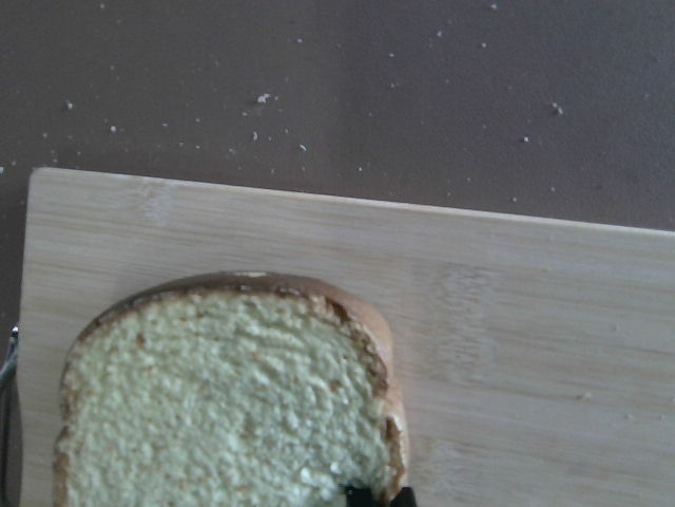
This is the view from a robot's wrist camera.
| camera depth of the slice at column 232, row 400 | 14.5 centimeters |
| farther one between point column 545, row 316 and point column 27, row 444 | point column 27, row 444 |
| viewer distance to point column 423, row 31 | 17.0 centimeters |
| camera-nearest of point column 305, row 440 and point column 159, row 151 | point column 305, row 440 |
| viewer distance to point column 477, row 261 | 15.5 centimeters |
